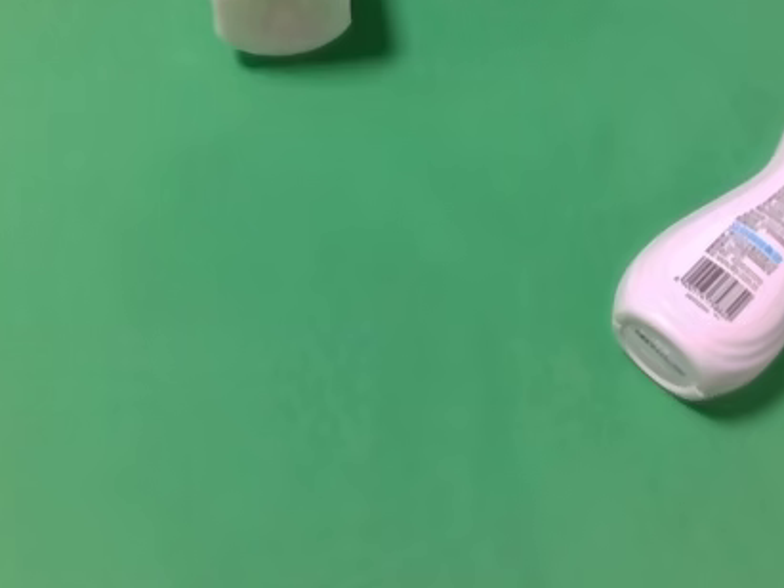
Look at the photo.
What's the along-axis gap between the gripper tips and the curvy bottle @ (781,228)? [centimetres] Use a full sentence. Measured along the approach axis, the fingertips are short of the curvy bottle @ (781,228) by 21.0 centimetres.
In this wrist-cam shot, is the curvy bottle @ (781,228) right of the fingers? Yes
